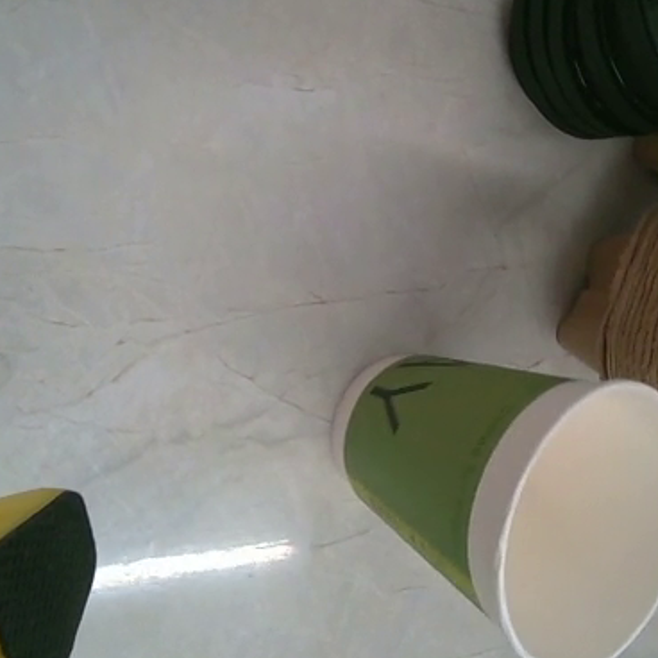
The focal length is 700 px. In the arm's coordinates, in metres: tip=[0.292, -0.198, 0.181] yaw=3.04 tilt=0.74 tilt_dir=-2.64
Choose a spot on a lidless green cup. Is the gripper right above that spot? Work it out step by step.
Lidless green cup: pixel (599, 505)
Where the gripper would land: (83, 344)
Gap right in the picture ≈ 0.145 m
Gap up in the picture ≈ -0.060 m
Picture right, in the arm's axes = (cos(yaw), sin(yaw)) = (cos(3.04), sin(3.04)) = (-0.995, 0.101)
Picture up, in the arm's axes = (-sin(yaw), cos(yaw)) = (-0.101, -0.995)
Move = gap right * picture right + gap up * picture up = 0.145 * (-0.995, 0.101) + (-0.060) * (-0.101, -0.995) = (-0.138, 0.074) m
Target = tip + move = (0.292, -0.198) + (-0.138, 0.074) = (0.154, -0.124) m
Distance to move = sqrt((-0.138)^2 + 0.074^2) = 0.157 m
Lined up (within 0.02 m)? 0.157 >= 0.02, so no
